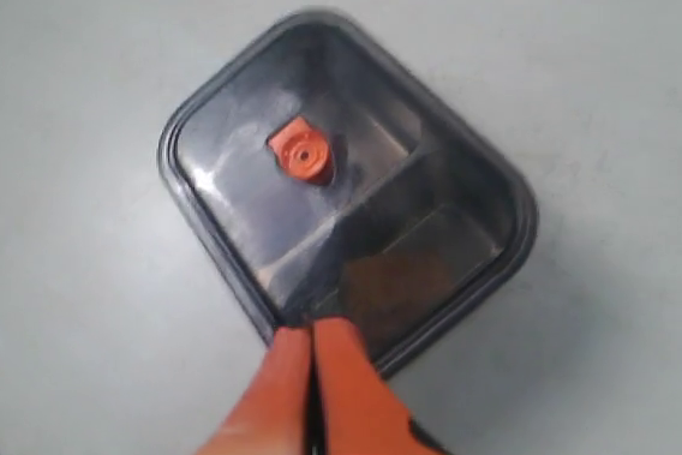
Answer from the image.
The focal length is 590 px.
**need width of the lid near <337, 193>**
About 156mm

